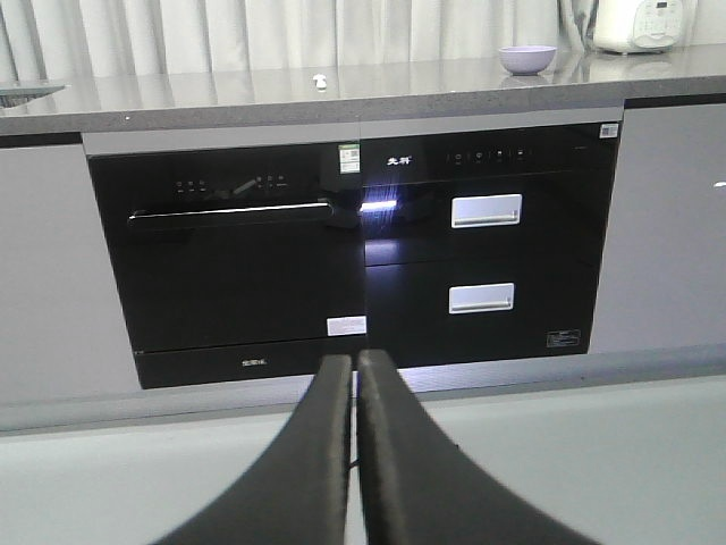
Input: Say the depth of the spot at x=447, y=173. Report lengths in m.
Output: About 1.28 m.
Input: Find the real distance, not the image one, between the spot at x=638, y=278 and the spot at x=447, y=173. Report lengths in m.
Output: roughly 0.58 m
Input: distance camera the spot at x=638, y=278
Report lengths in m.
Output: About 1.43 m from the camera.
Input: camera to the spot at x=607, y=308 distance pls
Report lengths in m.
Output: Maybe 1.48 m.
Input: Checking: how far is the spot at x=501, y=83 from my camera right now in m?
Output: Depth: 1.27 m.
Input: How far does the camera sit from the spot at x=196, y=172 in m?
Output: Around 1.23 m.
Input: How far does the camera sit from the spot at x=228, y=304 in m?
Output: About 1.37 m from the camera.
Input: How far is the spot at x=538, y=455 located from the spot at x=607, y=308 in m?
Output: roughly 0.42 m
